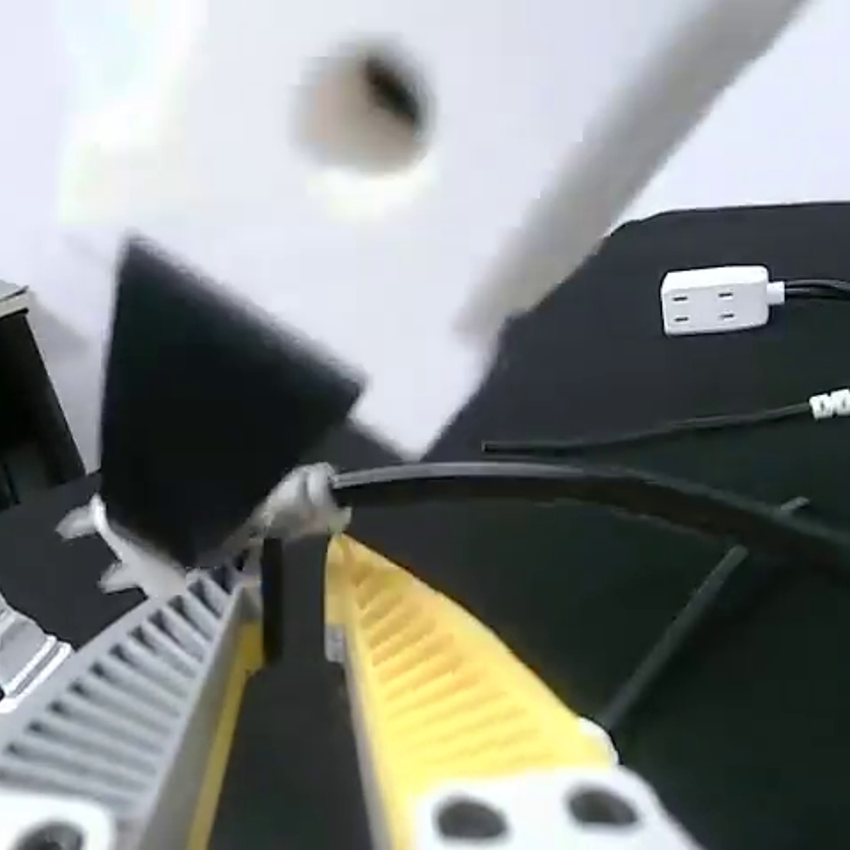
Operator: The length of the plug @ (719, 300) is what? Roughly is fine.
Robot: My estimate is 63 mm.
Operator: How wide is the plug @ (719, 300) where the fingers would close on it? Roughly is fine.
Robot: I'd estimate 31 mm.
